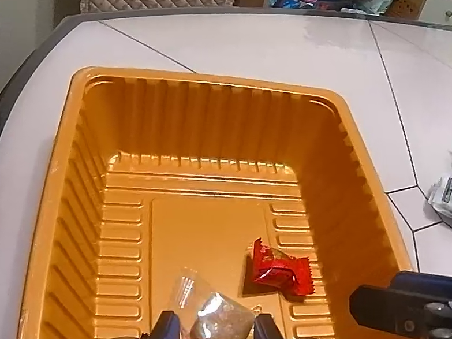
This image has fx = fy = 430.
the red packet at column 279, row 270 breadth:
2cm
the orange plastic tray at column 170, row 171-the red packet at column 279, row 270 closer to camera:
the red packet
